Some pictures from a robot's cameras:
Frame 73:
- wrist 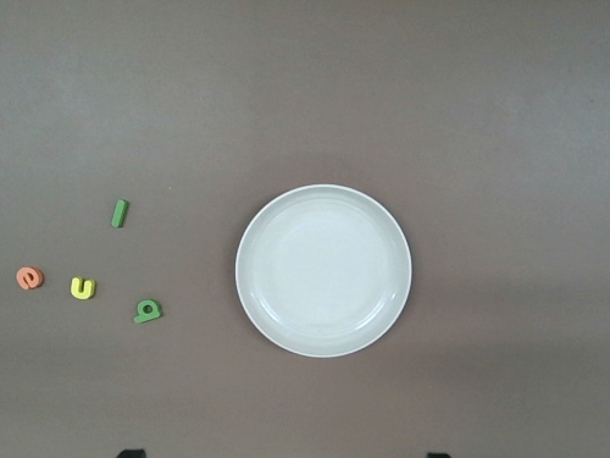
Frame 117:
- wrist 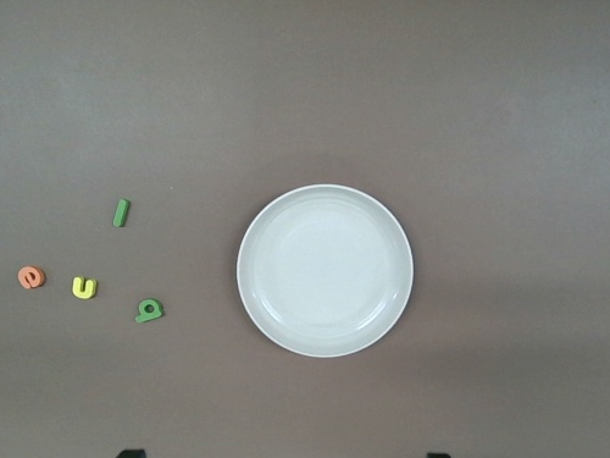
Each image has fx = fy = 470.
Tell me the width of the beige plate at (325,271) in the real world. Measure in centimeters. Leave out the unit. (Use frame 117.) 20.1
